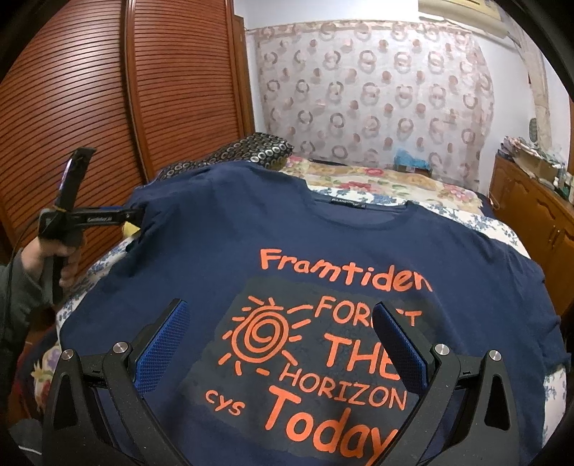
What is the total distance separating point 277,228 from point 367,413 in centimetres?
24.8

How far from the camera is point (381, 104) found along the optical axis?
5.256 feet

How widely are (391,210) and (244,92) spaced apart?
1363 mm

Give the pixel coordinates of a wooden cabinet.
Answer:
[538,214]

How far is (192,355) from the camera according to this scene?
0.159 m

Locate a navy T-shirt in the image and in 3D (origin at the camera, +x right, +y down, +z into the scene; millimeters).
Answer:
(323, 236), at (54, -2, 285)

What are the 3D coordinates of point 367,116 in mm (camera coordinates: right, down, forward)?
(799, -1132, 1732)

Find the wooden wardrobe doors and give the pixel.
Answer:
(107, 107)

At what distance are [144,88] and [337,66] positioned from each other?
5.677ft

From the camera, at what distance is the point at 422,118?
4.847 feet

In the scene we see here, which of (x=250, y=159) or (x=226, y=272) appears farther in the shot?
(x=250, y=159)

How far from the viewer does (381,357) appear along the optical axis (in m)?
0.144

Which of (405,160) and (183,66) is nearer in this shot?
(183,66)

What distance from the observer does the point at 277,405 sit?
12.2 centimetres

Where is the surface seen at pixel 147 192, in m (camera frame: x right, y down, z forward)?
(-0.226, -0.076, 0.316)

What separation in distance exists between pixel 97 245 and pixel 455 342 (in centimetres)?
106.8

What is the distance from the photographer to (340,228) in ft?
0.973

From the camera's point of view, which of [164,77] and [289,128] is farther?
[289,128]

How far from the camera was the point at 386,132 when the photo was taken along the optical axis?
5.657ft

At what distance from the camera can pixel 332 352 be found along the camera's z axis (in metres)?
0.156
